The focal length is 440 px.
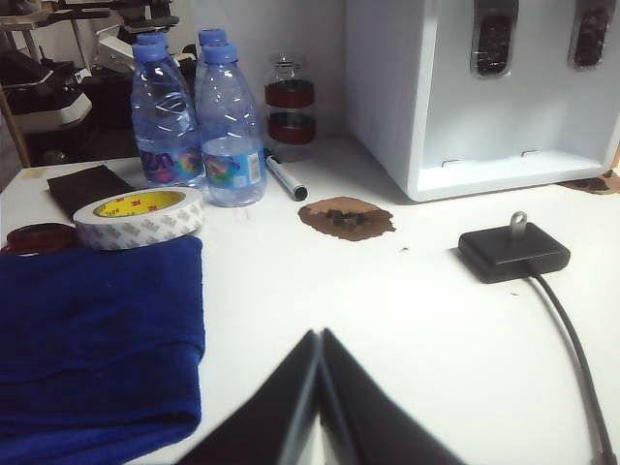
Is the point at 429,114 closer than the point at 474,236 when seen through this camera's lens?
No

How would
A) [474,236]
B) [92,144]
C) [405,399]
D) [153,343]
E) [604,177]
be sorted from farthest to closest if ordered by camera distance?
[92,144] → [604,177] → [474,236] → [153,343] → [405,399]

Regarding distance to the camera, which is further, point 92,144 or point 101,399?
point 92,144

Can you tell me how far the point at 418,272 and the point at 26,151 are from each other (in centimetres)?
282.7

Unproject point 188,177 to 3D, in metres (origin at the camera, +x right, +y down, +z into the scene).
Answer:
(-0.149, -0.065, 0.505)

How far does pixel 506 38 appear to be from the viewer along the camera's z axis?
0.40 metres

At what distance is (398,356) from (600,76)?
0.38 m

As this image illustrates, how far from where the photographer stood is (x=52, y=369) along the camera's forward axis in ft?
0.99

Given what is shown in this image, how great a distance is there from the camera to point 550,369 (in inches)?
11.17

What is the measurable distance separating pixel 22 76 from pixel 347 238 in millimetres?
2887

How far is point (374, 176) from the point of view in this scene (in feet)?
1.78

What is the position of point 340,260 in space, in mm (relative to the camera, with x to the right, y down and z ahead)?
(20, 24, 401)

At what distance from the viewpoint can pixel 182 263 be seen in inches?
15.31

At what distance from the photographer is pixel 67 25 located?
3.40m

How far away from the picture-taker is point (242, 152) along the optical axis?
47.3cm

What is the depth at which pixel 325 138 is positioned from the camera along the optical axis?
67.0 centimetres

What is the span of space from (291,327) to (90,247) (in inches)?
8.51

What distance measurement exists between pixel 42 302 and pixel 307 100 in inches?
14.61

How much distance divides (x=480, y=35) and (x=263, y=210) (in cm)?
27.1

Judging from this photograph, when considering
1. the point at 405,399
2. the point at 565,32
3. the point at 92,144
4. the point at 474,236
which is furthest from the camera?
the point at 92,144

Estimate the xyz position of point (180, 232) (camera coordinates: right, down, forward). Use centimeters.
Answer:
(-13.3, -0.2, 42.5)

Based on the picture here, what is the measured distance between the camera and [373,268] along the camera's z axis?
388mm

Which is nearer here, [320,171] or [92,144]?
[320,171]
